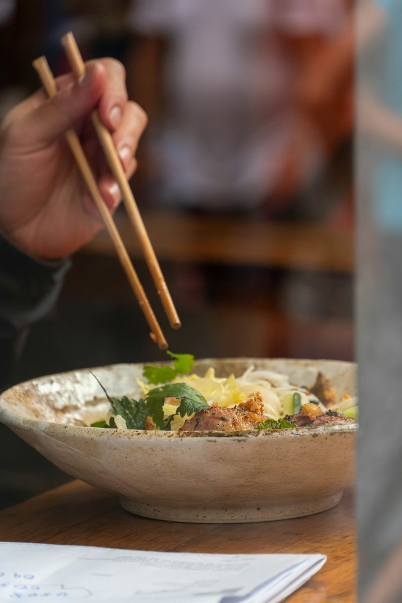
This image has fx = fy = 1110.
the green herb garnish near (178, 393) vs the pair of wooden chopsticks near (125, 193) farther: the pair of wooden chopsticks
the grilled meat piece near (228, 417)–the green herb garnish near (178, 393) distance: 4.8 cm
required jaw opening for the pair of wooden chopsticks near (125, 193): 2.4 cm
the green herb garnish near (178, 393) physical width: 3.3 cm
